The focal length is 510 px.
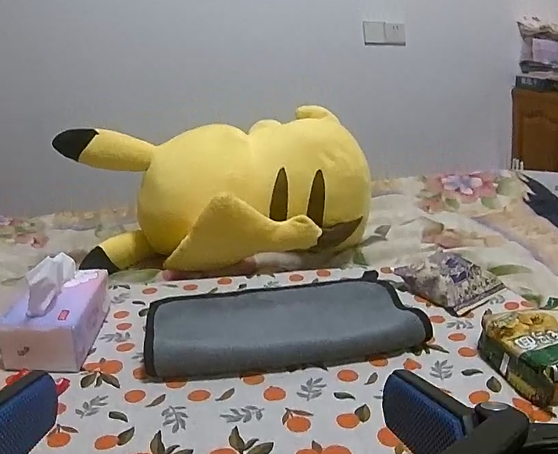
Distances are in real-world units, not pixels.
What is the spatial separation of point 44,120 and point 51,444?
1582mm

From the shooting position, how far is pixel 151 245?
0.829 m

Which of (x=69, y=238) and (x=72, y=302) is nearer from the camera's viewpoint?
(x=72, y=302)

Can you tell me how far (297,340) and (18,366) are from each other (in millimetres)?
294

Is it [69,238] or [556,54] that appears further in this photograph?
[556,54]

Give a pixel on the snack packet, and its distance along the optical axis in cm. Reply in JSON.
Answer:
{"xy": [553, 345], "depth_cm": 43.4}

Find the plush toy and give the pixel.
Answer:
(246, 188)

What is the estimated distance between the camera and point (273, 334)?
52.4 cm

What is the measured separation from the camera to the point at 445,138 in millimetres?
1968

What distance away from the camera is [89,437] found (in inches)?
14.80

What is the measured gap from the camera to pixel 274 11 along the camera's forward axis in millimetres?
1724

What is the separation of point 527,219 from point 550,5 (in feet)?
4.806

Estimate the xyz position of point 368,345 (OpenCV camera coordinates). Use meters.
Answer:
(0.092, 0.119, 0.502)

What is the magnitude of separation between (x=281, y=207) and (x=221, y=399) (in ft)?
1.326

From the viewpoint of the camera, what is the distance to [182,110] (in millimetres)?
1766

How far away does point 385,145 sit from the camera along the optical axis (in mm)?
1937

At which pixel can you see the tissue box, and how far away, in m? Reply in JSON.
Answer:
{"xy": [56, 324], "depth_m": 0.459}

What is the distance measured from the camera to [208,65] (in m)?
1.737

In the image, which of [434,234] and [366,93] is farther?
[366,93]

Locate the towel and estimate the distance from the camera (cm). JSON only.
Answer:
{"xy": [284, 331], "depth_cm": 53.0}

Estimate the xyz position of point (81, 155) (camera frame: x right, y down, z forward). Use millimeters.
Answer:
(-304, -115, 741)
